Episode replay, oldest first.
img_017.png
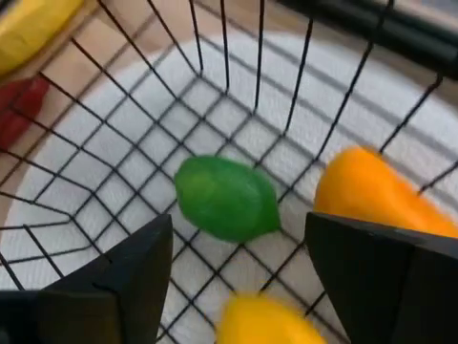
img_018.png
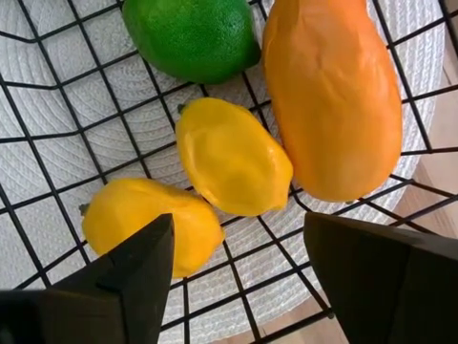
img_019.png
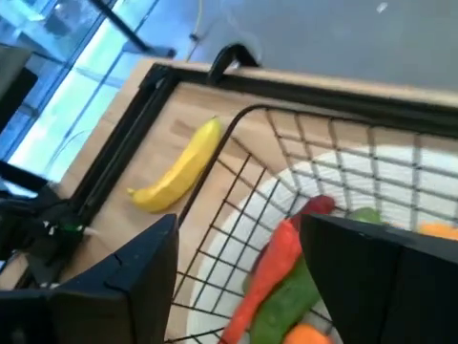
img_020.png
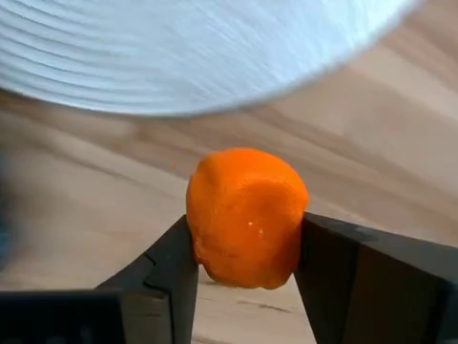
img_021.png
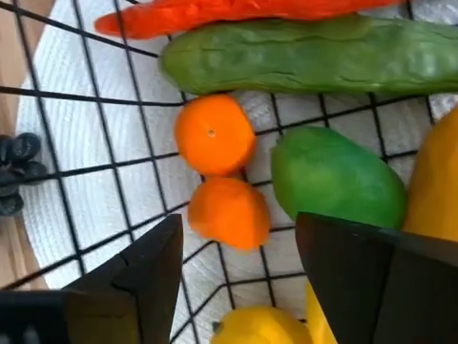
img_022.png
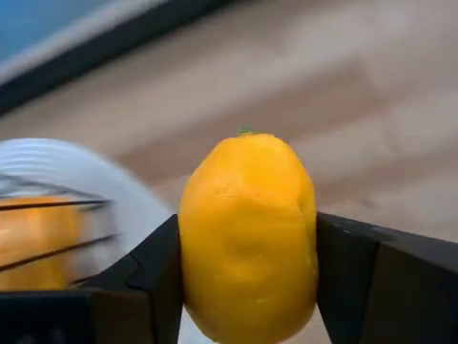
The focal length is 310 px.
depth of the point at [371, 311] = 6.5 cm
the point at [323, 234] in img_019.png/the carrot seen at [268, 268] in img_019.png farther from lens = The carrot seen at [268, 268] in img_019.png
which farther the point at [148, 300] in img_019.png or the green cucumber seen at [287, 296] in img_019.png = The green cucumber seen at [287, 296] in img_019.png
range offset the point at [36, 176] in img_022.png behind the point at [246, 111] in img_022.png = 3.9 cm
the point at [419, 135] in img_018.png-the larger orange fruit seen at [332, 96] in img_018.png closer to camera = The larger orange fruit seen at [332, 96] in img_018.png
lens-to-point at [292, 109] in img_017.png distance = 20.5 cm
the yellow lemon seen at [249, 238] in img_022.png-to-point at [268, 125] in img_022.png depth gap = 12.0 cm
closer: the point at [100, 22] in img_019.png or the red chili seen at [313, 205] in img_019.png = The red chili seen at [313, 205] in img_019.png
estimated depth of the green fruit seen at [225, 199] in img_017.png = 18.0 cm
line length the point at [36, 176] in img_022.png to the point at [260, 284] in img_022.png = 23.4 cm
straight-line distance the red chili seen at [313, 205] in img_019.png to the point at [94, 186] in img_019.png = 40.4 cm
